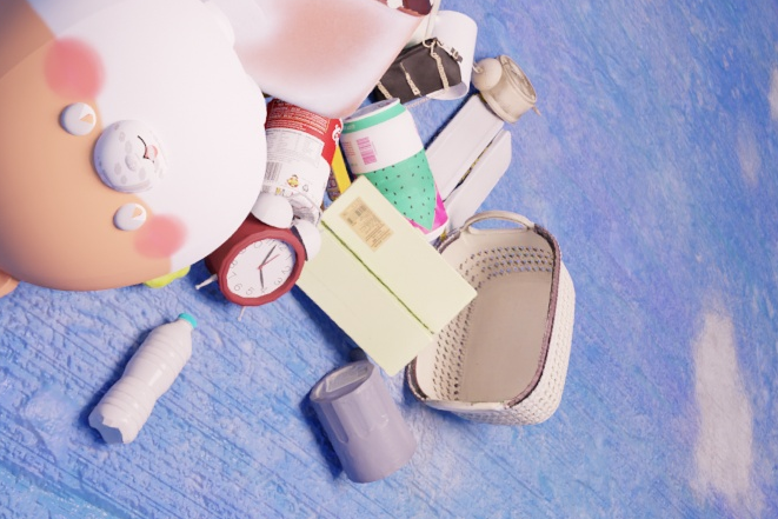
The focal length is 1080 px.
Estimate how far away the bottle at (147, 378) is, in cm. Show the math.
Edges: (191, 315), (102, 438)
Real size: about 13.9 cm
Size in the image = sqrt((191 - 102)^2 + (438 - 315)^2) = 152 px
Distance from the camera = focal length * real size / size in the image = 1080 * 13.9 / 152 = 98.8 cm
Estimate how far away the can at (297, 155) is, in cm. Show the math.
Edges: (304, 108), (284, 226)
Real size: about 12.6 cm
Size in the image = sqrt((304 - 284)^2 + (226 - 108)^2) = 120 px
Distance from the camera = focal length * real size / size in the image = 1080 * 12.6 / 120 = 113.4 cm
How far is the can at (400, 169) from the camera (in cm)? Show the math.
Edges: (380, 101), (430, 241)
Real size: about 17.4 cm
Size in the image = sqrt((430 - 380)^2 + (241 - 101)^2) = 149 px
Distance from the camera = focal length * real size / size in the image = 1080 * 17.4 / 149 = 126.1 cm
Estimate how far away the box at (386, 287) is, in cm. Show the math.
Edges: (325, 209), (444, 328)
Real size: about 18.2 cm
Size in the image = sqrt((444 - 325)^2 + (328 - 209)^2) = 168 px
Distance from the camera = focal length * real size / size in the image = 1080 * 18.2 / 168 = 117.0 cm
